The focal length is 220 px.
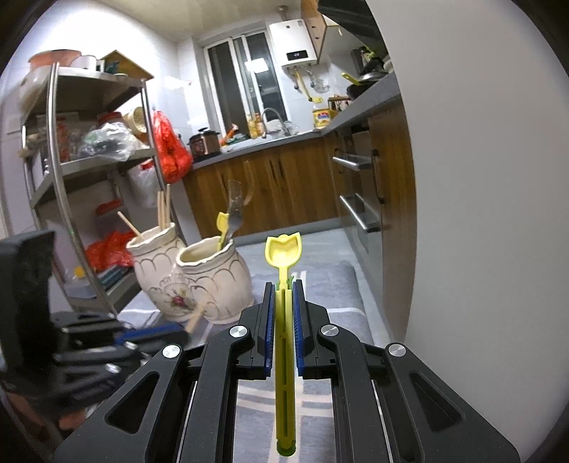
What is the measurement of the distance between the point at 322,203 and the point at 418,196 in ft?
5.099

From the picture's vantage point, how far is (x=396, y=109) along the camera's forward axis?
0.321 metres

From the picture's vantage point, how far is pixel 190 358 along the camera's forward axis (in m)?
0.070

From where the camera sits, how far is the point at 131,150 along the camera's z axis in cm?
64.3

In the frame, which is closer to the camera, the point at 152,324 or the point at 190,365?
the point at 190,365

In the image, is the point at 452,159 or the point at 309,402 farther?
the point at 309,402

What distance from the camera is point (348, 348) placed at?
69 mm

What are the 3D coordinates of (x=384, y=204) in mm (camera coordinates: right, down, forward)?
(272, -84, 553)

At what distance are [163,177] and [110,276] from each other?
0.531m

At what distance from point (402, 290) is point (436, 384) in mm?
534

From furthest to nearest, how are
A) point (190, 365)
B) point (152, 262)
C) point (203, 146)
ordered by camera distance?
point (203, 146)
point (152, 262)
point (190, 365)

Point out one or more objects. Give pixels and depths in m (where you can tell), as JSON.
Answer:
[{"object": "kitchen counter", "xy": [268, 143], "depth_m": 1.523}, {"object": "yellow plastic spoon", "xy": [283, 249], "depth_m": 0.143}, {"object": "metal fork", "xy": [237, 210], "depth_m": 0.268}, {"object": "metal shelf rack", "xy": [60, 171]}]

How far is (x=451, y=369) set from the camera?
0.380 ft

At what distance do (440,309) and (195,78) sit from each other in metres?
2.501

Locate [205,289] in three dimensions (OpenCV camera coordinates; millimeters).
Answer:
(-92, 62, 237)

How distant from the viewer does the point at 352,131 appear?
0.725 meters

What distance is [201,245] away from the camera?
29.6 cm

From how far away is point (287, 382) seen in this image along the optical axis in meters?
0.091
